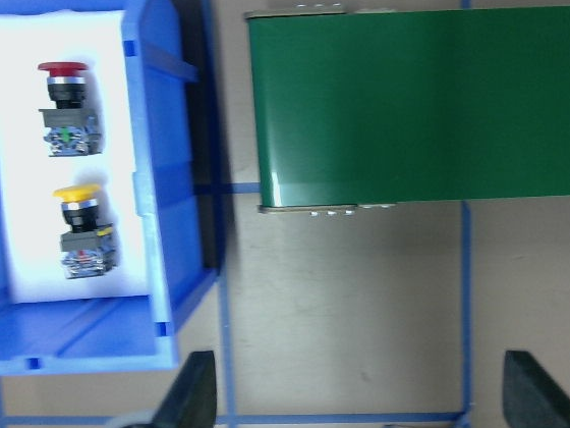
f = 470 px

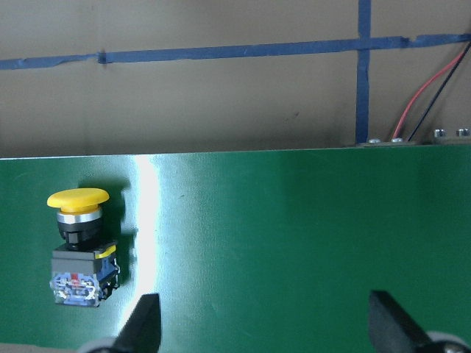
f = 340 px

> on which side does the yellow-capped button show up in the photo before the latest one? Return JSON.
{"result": "left"}
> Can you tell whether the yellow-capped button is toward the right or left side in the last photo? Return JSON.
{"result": "left"}
